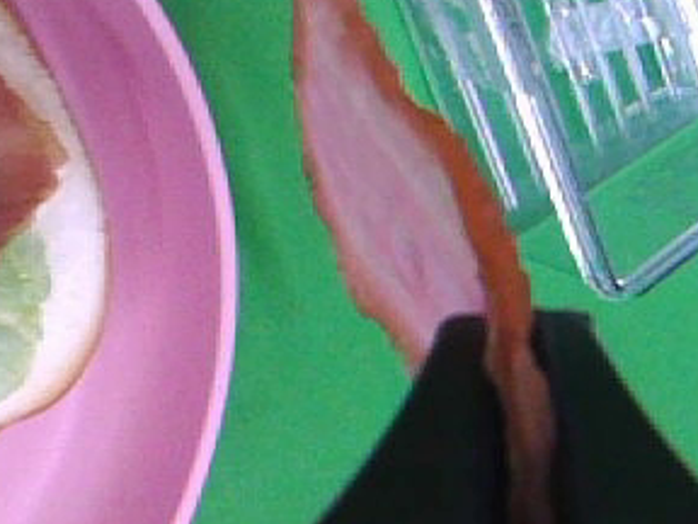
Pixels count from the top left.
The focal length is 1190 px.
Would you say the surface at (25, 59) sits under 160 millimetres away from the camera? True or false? false
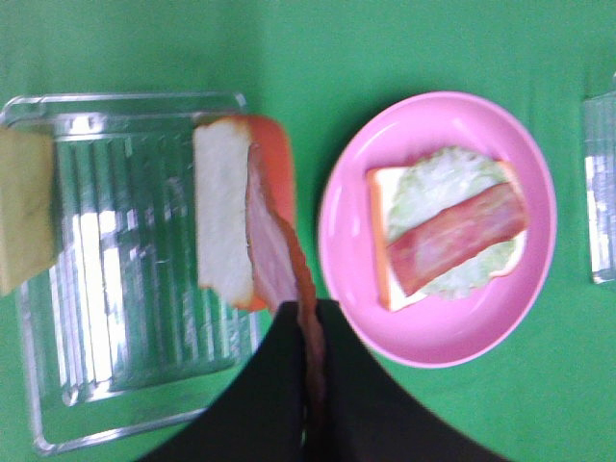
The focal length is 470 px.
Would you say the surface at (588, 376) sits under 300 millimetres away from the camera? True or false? false
